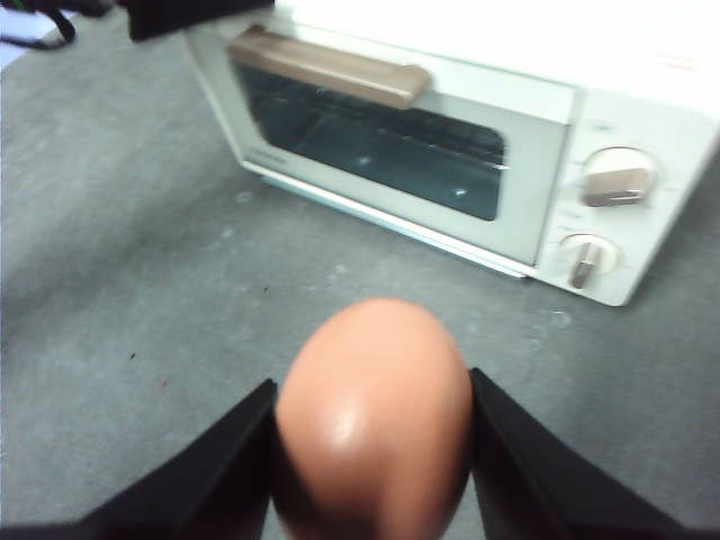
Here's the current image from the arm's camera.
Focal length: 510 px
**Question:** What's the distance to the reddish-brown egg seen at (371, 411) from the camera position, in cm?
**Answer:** That's 8.9 cm.

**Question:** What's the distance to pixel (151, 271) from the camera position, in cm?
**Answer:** That's 46.7 cm.

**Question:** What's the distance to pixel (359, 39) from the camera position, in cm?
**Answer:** That's 29.4 cm.

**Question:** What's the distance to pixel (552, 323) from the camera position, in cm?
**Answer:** That's 39.1 cm.

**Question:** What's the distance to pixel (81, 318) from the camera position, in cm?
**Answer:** That's 44.7 cm.

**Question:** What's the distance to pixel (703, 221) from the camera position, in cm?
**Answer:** That's 42.4 cm.

